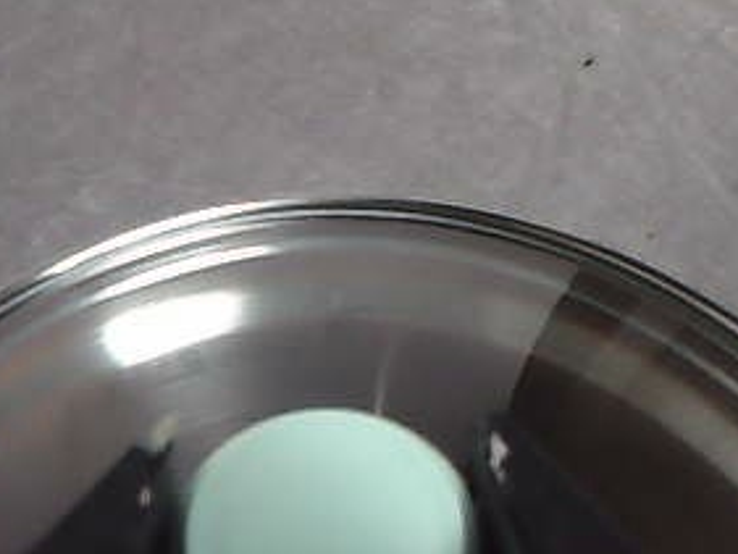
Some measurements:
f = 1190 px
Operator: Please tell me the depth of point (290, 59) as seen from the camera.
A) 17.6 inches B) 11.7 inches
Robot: A
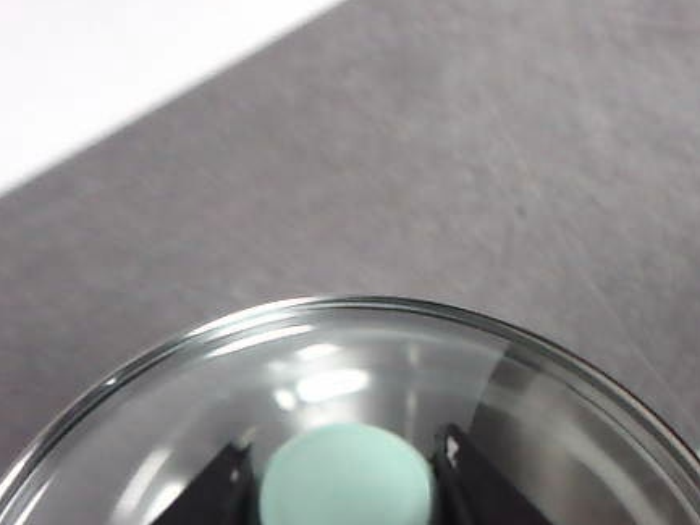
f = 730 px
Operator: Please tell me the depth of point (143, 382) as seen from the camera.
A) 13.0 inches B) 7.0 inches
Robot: B
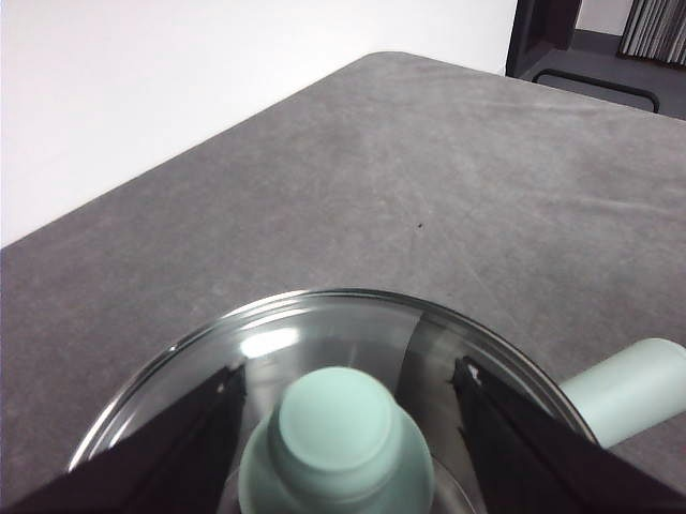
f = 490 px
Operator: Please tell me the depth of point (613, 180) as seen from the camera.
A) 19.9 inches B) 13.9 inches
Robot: A
